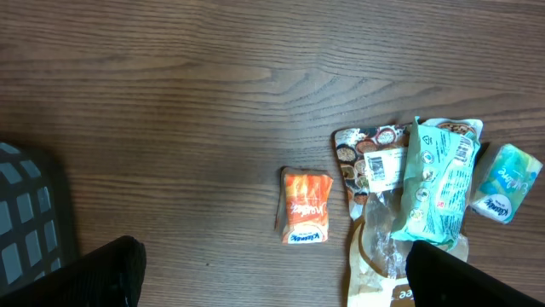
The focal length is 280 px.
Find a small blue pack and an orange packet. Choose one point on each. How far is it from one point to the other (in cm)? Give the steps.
Small blue pack: pixel (507, 182), depth ≈ 27.9 cm
Orange packet: pixel (306, 207), depth ≈ 27.4 cm
Difference in the image plane ≈ 20.6 cm
Depth difference = 27.9 − 27.4 = 0.5 cm
Distance = √(difference in the image plane² + depth difference²) = √(20.6² + 0.5²) = 20.6 cm
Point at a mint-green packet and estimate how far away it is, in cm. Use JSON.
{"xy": [436, 182], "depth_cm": 25.6}
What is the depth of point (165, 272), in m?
0.309
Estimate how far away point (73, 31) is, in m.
0.268
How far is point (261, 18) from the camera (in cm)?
27.7
